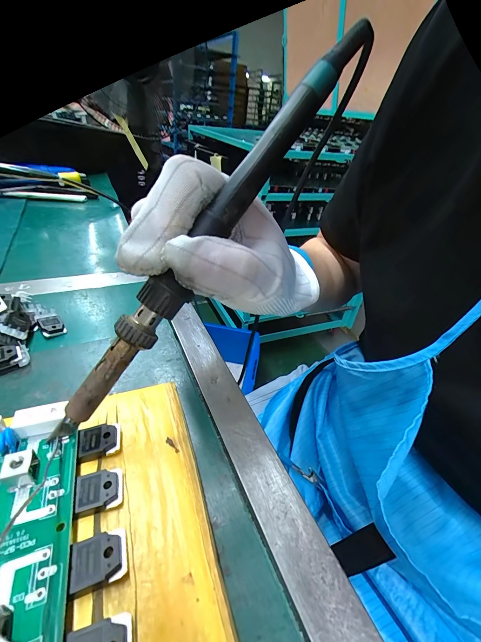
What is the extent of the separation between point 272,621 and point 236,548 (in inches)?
1.05

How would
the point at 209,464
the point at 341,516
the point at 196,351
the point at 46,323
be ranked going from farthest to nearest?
1. the point at 341,516
2. the point at 46,323
3. the point at 196,351
4. the point at 209,464

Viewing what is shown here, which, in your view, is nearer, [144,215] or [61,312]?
[144,215]

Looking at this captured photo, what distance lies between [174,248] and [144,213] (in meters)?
0.022

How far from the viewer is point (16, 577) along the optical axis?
0.096 metres

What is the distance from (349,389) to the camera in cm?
24.8

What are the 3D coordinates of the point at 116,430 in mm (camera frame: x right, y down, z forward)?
(-62, 54, 145)

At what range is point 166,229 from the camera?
0.390 feet

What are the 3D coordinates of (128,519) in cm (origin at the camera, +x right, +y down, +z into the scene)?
(-4.7, 8.2, 12.0)

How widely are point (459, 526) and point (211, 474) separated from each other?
0.606 feet

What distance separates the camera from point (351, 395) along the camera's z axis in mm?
246

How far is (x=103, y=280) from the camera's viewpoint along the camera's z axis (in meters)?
0.286

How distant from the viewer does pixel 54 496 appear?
0.116m

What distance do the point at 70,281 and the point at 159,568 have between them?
25.3cm

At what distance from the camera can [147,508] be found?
0.407ft

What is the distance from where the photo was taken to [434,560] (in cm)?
19.9

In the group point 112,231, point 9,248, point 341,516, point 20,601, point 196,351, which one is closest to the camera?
point 20,601

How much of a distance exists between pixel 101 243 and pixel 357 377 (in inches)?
12.90

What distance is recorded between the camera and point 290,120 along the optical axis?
13.0 cm

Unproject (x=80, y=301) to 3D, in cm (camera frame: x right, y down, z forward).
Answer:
(-14.4, -1.7, 26.2)

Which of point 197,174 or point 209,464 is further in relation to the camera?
point 209,464

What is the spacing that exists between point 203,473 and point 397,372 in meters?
0.138
